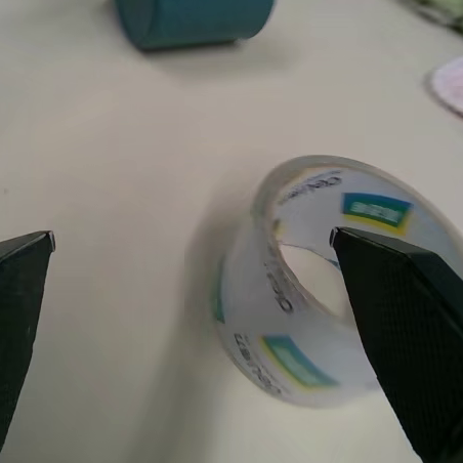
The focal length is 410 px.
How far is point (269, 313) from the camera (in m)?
0.136
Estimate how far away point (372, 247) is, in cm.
8.7
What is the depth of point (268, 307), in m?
0.135
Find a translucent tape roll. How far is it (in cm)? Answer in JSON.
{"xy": [169, 9], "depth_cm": 25.5}
